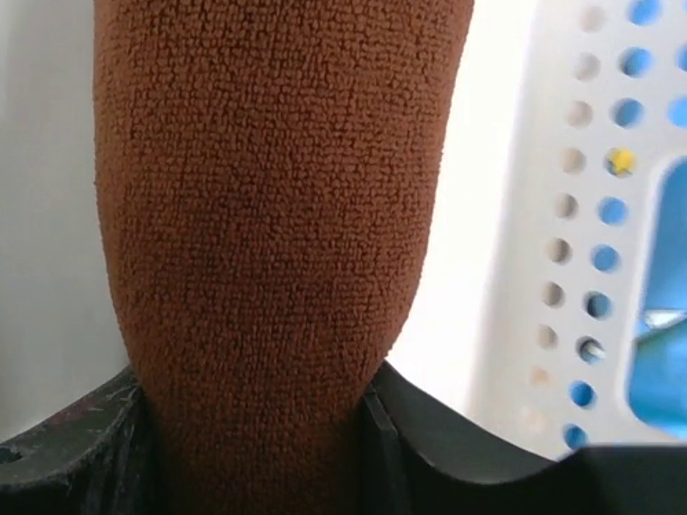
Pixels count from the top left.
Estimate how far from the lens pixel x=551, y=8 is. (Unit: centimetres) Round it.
About 20 cm from the camera.
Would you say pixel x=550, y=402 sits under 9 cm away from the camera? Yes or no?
No.
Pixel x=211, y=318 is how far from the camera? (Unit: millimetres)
It's roughly 85 mm from the lens.
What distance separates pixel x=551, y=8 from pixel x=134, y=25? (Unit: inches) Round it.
6 in
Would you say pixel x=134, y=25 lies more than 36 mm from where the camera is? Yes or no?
Yes.
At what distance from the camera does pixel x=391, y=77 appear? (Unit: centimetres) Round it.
Approximately 8 cm.
